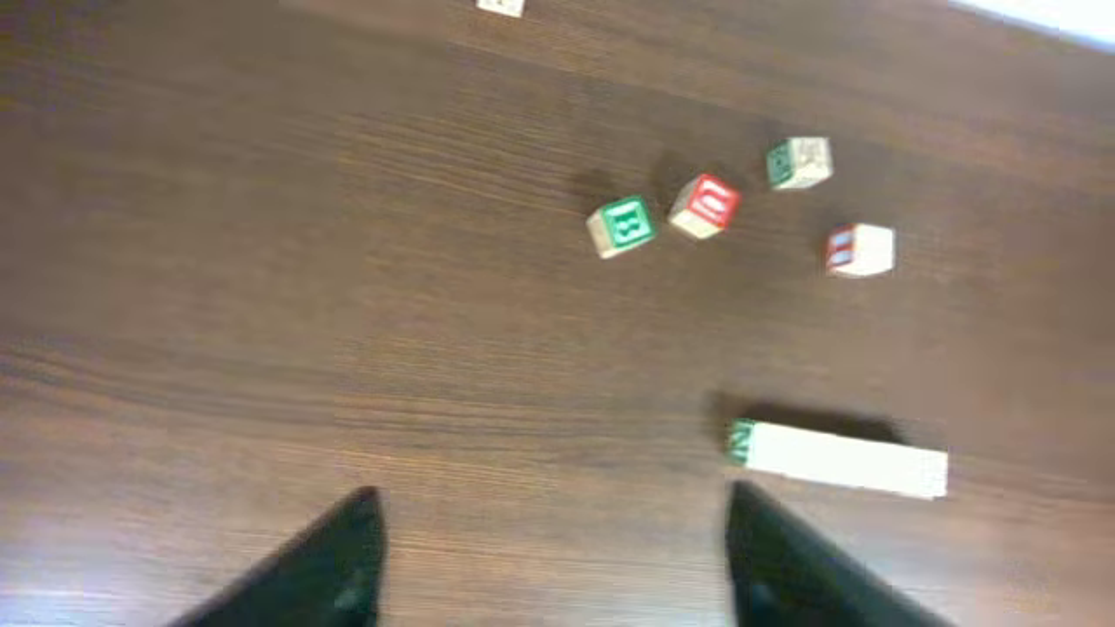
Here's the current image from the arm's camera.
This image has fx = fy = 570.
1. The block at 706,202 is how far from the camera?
approximately 38.5 cm
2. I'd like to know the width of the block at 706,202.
approximately 3.7 cm
